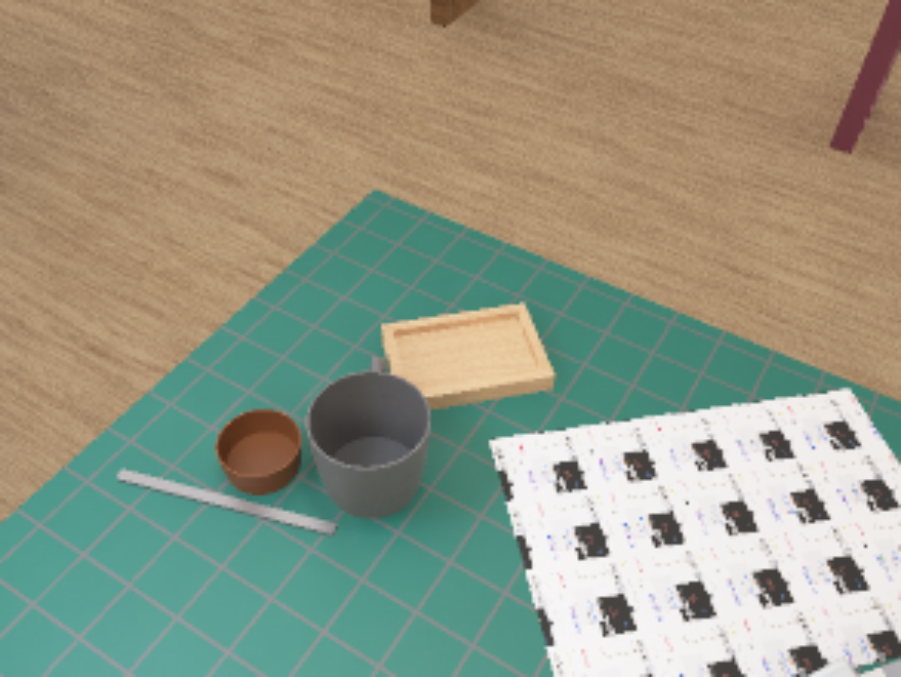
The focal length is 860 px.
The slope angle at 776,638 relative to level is 0 degrees.
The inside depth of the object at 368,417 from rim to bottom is 7 centimeters.
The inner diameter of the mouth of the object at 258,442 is 6 centimeters.
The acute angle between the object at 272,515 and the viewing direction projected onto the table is 76 degrees.
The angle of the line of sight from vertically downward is 43 degrees.
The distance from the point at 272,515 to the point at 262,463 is 5 centimeters.
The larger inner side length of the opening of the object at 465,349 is 11 centimeters.
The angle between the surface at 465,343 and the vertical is 88 degrees.
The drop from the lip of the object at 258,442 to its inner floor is 2 centimeters.
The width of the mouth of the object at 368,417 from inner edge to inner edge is 8 centimeters.
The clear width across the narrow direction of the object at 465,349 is 7 centimeters.
